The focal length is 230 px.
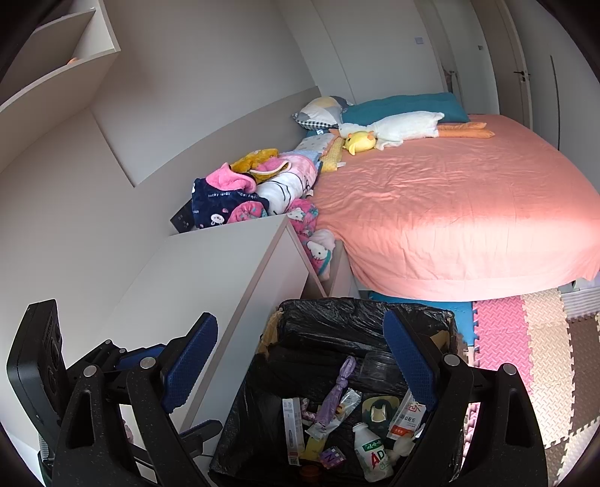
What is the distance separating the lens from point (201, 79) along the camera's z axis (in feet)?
2.685

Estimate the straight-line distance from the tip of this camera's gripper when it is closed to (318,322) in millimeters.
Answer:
311

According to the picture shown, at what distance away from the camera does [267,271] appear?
0.429 m

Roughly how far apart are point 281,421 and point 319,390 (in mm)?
111

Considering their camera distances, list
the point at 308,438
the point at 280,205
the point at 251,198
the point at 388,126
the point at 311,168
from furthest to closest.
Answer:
1. the point at 388,126
2. the point at 311,168
3. the point at 280,205
4. the point at 251,198
5. the point at 308,438

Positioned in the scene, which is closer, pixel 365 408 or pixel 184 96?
pixel 365 408

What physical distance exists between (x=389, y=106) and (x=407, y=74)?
1238mm

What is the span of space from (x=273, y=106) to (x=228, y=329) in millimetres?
1591

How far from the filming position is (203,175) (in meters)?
0.883

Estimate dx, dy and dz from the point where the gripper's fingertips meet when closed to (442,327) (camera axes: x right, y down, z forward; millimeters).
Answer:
(218, 79, 163)

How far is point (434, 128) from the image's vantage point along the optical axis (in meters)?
1.167

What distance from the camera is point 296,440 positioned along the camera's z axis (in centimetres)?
36.0

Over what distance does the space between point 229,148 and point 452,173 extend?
108.3 cm

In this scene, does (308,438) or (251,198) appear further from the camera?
(251,198)

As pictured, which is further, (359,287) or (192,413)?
(359,287)

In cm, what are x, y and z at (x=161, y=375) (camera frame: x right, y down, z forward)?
(-5.4, 4.8, 6.9)

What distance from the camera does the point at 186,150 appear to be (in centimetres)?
79.7

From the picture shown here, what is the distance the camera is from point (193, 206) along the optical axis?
0.768 m

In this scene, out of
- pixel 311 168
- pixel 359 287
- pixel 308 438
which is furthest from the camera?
pixel 311 168

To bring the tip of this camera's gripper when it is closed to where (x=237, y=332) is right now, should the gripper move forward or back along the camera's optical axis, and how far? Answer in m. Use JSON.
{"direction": "forward", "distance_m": 0.214}

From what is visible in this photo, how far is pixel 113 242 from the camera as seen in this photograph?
0.540 m

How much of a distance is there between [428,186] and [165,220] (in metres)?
1.059

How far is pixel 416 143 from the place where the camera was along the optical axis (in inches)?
47.01

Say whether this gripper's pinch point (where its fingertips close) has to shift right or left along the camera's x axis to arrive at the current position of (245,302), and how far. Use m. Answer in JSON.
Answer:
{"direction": "left", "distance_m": 0.091}

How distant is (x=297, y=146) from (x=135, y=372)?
1.852 metres

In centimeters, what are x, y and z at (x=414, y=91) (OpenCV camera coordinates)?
(138.6, -194.8, 201.9)

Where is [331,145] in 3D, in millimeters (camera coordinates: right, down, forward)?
(215, -730, 1448)
